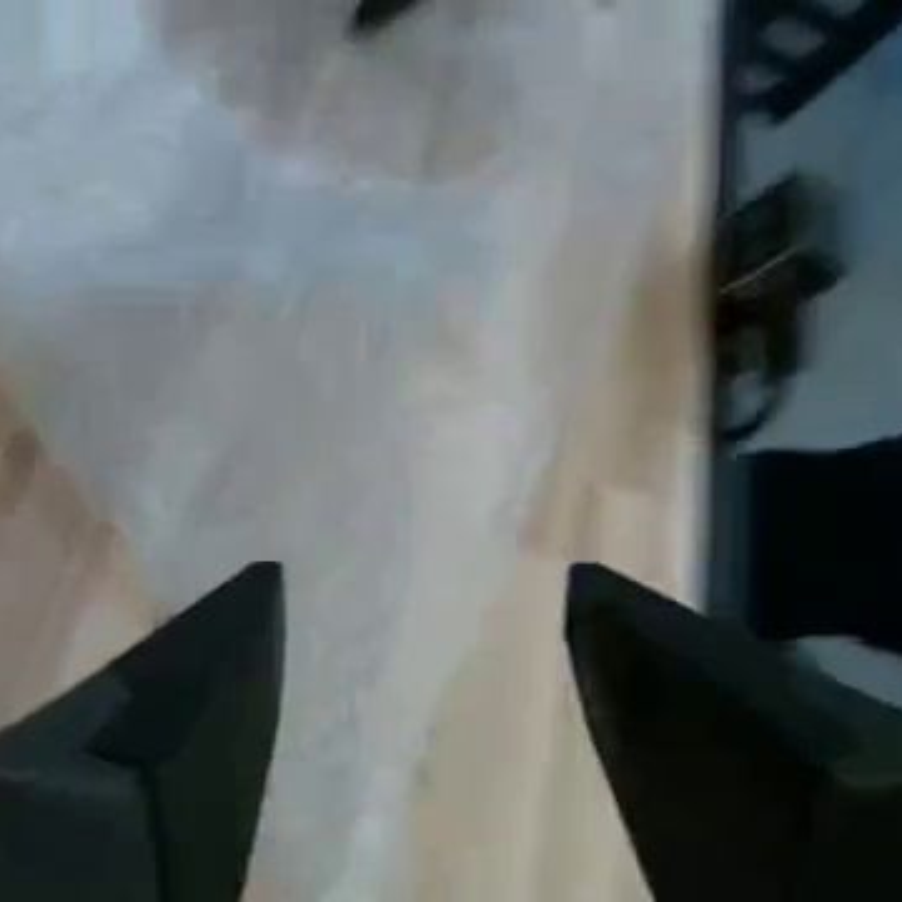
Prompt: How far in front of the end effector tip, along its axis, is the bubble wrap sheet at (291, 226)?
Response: I'd say 19.1 centimeters.

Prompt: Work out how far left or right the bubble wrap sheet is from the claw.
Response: Something like 3.5 centimeters left.

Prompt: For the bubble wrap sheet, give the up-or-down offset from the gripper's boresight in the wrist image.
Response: Just 3.5 centimeters up.

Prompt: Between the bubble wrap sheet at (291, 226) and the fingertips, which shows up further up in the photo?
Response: In the photo, the bubble wrap sheet at (291, 226) appears further up.

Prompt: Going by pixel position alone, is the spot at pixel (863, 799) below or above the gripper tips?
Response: The spot at pixel (863, 799) appears below the gripper tips in the image.

